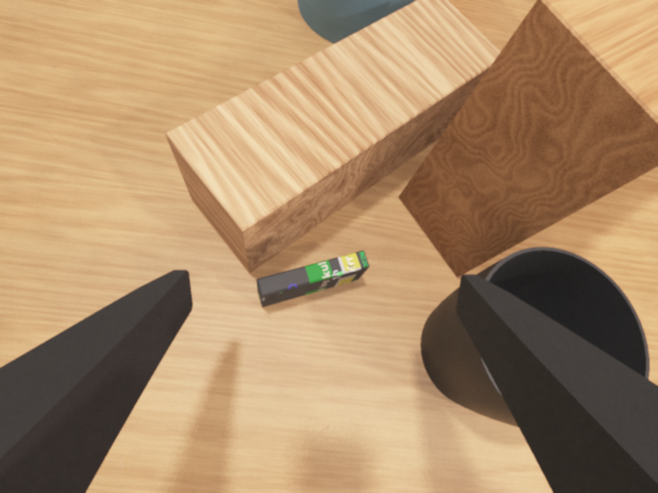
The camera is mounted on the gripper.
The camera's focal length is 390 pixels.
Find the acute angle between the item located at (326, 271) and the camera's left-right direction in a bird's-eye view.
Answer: 18°
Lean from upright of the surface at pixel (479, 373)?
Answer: 1°
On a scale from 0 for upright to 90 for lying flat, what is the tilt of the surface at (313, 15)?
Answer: 8°
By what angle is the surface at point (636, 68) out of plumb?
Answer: 90°
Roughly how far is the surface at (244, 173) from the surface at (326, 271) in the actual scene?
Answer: 6.4 cm
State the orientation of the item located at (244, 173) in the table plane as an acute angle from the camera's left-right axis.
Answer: 40°
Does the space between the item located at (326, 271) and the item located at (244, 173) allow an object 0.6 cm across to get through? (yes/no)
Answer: Yes
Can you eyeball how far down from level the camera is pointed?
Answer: 69°
